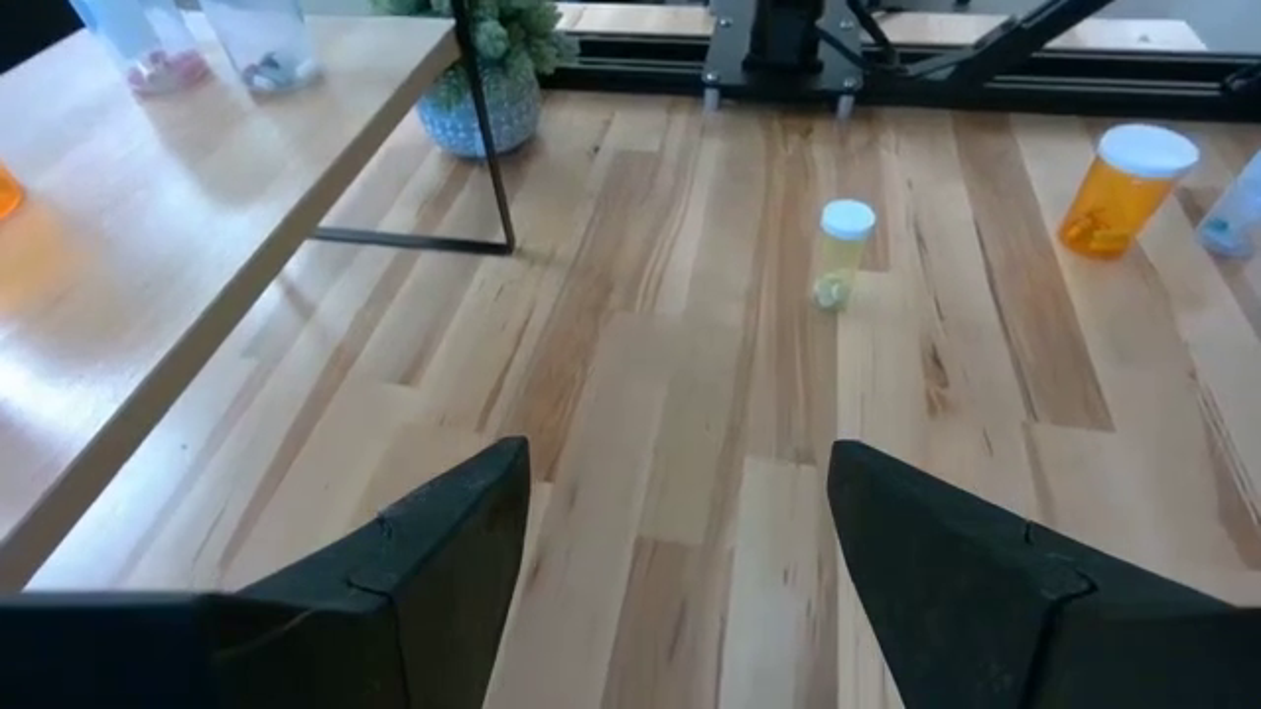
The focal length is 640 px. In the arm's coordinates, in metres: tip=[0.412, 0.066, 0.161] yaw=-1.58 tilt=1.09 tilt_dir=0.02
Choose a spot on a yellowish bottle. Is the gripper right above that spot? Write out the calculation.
Yellowish bottle: pixel (848, 223)
Going straight down, the gripper lands: below the image
Gap right in the image ~ 0.092 m
Gap up in the image ~ 0.208 m
Image right, in the arm's axes = (cos(yaw), sin(yaw)) = (cos(-1.58), sin(-1.58)) = (-0.009, -1.000)
Image up, in the arm's axes = (-sin(yaw), cos(yaw)) = (1.000, -0.009)
Move = gap right * image right + gap up * image up = 0.092 * (-0.009, -1.000) + 0.208 * (1.000, -0.009) = (0.207, -0.094) m
Target = tip + move = (0.412, 0.066) + (0.207, -0.094) = (0.619, -0.028) m
Distance to move = sqrt(0.207**2 + (-0.094)**2) = 0.227 m
Lined up (within 0.02 m)? 0.227 >= 0.02, so no
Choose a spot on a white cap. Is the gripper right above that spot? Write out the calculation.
White cap: pixel (1153, 154)
Going straight down, the gripper lands: below the image
Gap right in the image ~ 0.265 m
Gap up in the image ~ 0.251 m
Image right, in the arm's axes = (cos(yaw), sin(yaw)) = (cos(-1.58), sin(-1.58)) = (-0.009, -1.000)
Image up, in the arm's axes = (-sin(yaw), cos(yaw)) = (1.000, -0.009)
Move = gap right * image right + gap up * image up = 0.265 * (-0.009, -1.000) + 0.251 * (1.000, -0.009) = (0.249, -0.267) m
Target = tip + move = (0.412, 0.066) + (0.249, -0.267) = (0.661, -0.201) m
Distance to move = sqrt(0.249**2 + (-0.267)**2) = 0.365 m
Lined up (within 0.02 m)? 0.365 >= 0.02, so no
